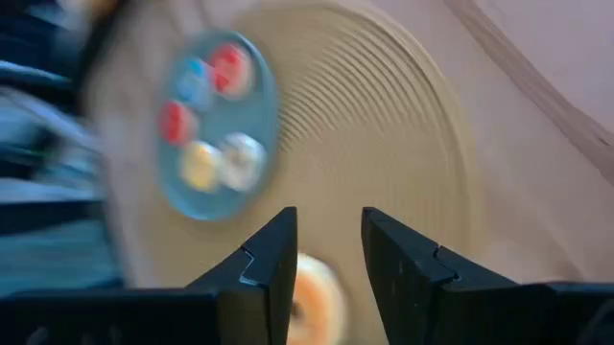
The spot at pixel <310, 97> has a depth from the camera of 254 mm.
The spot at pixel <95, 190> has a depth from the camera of 490 mm.
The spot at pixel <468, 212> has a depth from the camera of 186 mm.
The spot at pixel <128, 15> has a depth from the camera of 448 mm.
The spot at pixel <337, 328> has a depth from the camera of 212 mm.
